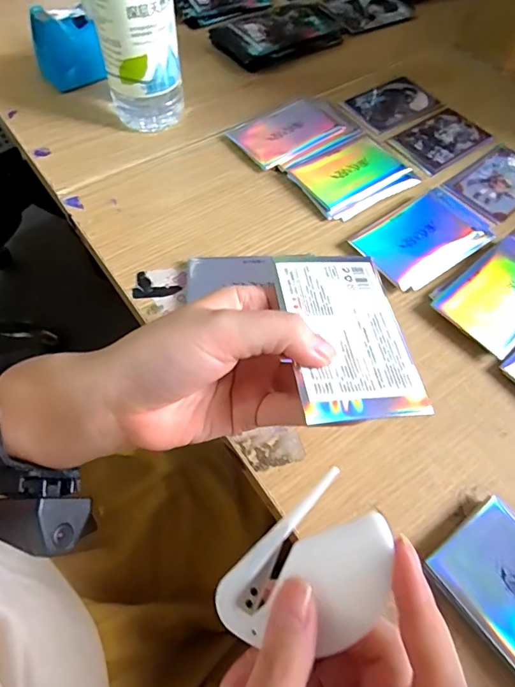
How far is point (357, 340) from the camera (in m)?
0.211
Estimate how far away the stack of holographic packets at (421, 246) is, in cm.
36.4
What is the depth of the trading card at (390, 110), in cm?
45.5
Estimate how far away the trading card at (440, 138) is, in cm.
43.1
